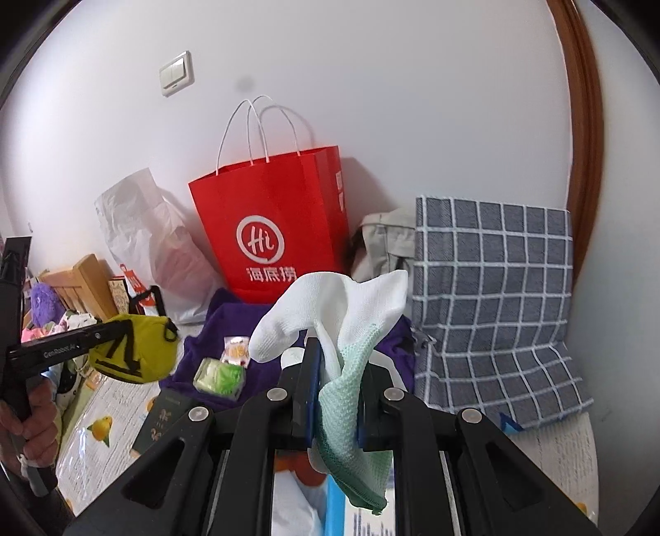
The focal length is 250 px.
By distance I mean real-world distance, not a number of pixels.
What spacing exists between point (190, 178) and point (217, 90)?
203 millimetres

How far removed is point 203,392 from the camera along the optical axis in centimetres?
31.5

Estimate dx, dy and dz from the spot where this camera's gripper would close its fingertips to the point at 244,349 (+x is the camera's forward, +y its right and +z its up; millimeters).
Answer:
(266, -153, -79)

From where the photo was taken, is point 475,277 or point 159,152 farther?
point 159,152

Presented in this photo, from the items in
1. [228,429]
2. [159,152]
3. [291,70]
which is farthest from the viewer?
[159,152]

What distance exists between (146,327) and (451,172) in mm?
496

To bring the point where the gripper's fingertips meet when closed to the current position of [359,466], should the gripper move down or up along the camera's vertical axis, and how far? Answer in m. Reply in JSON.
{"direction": "down", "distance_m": 0.034}

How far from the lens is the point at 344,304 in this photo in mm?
126

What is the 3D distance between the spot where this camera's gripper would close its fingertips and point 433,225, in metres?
0.23

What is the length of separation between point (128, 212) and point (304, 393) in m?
0.43

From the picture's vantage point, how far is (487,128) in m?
0.32

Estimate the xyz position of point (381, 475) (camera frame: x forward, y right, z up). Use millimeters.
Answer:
(82, 19, -82)

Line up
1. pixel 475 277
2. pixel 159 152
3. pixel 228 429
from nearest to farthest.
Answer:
pixel 228 429 → pixel 475 277 → pixel 159 152

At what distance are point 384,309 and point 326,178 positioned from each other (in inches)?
10.79

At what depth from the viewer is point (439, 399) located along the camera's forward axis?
0.26 meters

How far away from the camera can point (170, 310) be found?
42.8 centimetres

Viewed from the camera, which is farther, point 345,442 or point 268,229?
point 268,229

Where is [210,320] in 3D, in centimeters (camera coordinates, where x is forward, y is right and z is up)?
(42.5, -23.1, -7.3)

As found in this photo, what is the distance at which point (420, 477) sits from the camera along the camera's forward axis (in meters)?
0.04

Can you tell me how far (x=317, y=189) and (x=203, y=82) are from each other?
356 mm

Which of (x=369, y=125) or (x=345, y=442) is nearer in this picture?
(x=345, y=442)

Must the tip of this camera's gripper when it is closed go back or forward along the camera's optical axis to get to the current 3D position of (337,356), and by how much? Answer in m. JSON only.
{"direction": "back", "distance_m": 0.026}

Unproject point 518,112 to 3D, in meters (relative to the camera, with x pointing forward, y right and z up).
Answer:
(0.286, 0.324, 0.297)

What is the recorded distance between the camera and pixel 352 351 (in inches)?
3.89

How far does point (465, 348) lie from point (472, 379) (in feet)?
0.16

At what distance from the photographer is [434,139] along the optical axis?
0.36m

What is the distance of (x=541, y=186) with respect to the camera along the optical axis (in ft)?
1.15
